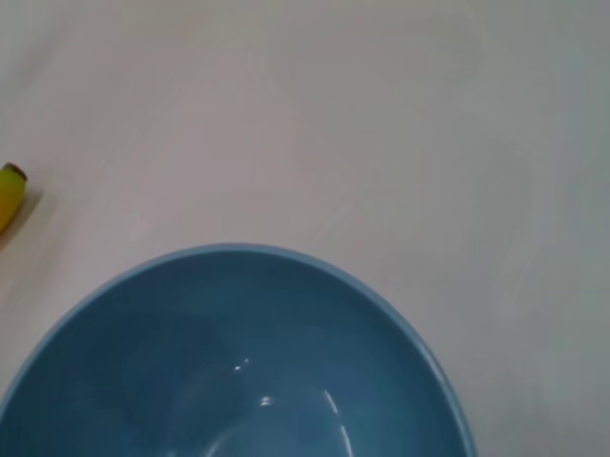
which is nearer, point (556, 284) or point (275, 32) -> Point (556, 284) is closest.
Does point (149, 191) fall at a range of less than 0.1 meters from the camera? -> no
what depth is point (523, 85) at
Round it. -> Maybe 0.28 meters.
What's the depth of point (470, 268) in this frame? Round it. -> It's 0.25 meters away.
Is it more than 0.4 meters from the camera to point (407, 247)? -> no
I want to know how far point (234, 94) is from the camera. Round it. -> 0.30 meters.
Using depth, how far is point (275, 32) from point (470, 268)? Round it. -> approx 0.16 meters
